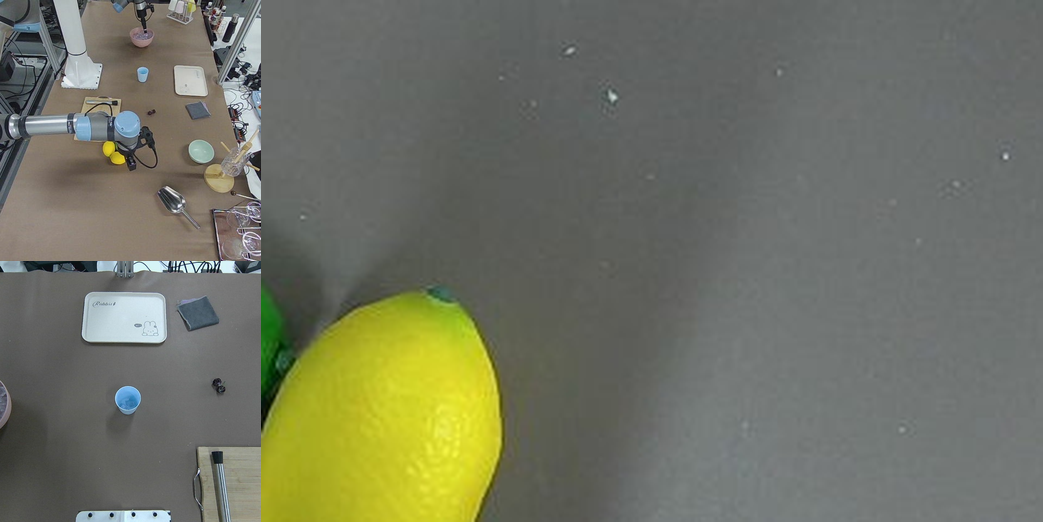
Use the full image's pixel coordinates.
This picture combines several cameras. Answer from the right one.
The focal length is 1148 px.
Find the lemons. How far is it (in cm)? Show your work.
Pixel: (379, 446)
Endpoints: (273, 402), (487, 494)
Size in pixels = √((487 - 273)² + (494 - 402)²) = 233 px
True size ≈ 6.6 cm
Distance from the camera = focal length · true size / size in pixels = 1148 · 6.6 / 233 = 32.5 cm
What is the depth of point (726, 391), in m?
0.351
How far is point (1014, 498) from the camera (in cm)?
33.9
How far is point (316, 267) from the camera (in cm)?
36.9
